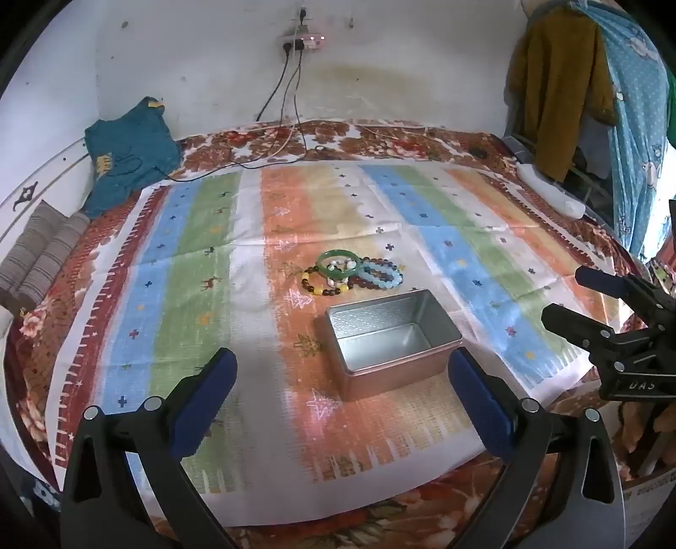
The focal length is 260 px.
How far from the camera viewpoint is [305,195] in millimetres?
621

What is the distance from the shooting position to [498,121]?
3.587 ft

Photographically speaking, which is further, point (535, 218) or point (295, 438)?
point (535, 218)

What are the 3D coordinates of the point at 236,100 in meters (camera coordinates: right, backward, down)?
(-0.452, -0.844, -0.757)

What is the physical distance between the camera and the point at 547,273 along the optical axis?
484 millimetres

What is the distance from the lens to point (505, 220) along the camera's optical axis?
2.136 feet

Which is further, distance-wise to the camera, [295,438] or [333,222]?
[333,222]

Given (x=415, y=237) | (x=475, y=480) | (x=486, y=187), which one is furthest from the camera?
(x=486, y=187)

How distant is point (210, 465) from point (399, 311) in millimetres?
299

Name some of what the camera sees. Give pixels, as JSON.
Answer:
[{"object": "floral blanket", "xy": [50, 320]}, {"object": "teal garment", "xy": [126, 148]}, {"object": "power strip", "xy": [314, 43]}]

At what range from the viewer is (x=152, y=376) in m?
0.25

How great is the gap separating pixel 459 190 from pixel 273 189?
57.4 cm

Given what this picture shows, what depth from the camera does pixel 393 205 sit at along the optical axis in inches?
24.31

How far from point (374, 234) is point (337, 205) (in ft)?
0.44

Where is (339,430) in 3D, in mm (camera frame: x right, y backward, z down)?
(-3, -244, 163)

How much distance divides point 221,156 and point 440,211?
762 mm

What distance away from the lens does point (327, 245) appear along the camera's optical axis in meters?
0.48

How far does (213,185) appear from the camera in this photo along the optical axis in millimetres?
642
